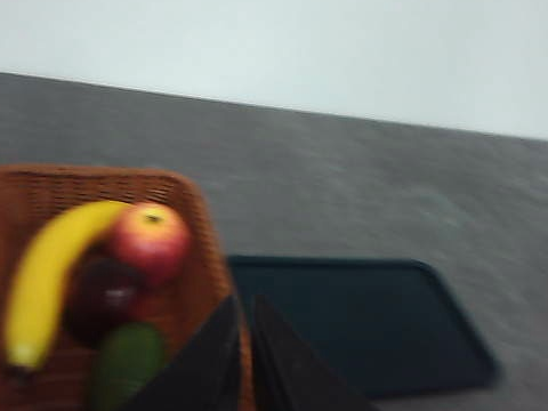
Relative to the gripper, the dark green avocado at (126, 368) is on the left.
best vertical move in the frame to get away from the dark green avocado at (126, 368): up
